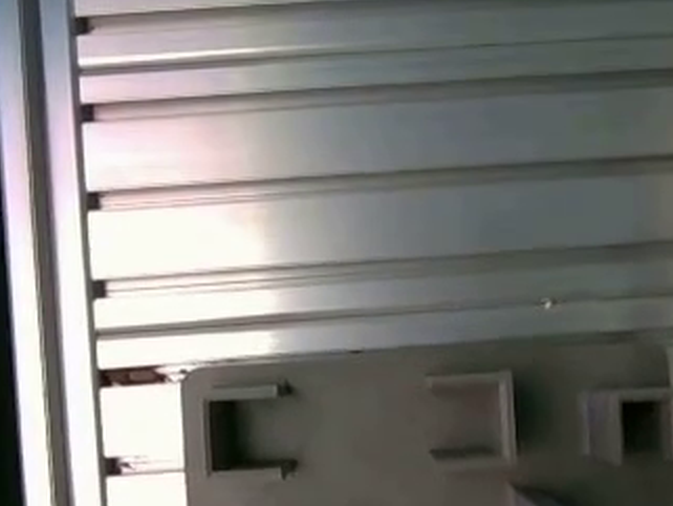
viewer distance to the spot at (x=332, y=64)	39 cm
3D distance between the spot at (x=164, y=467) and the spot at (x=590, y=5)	28 cm
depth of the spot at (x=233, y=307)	38 cm
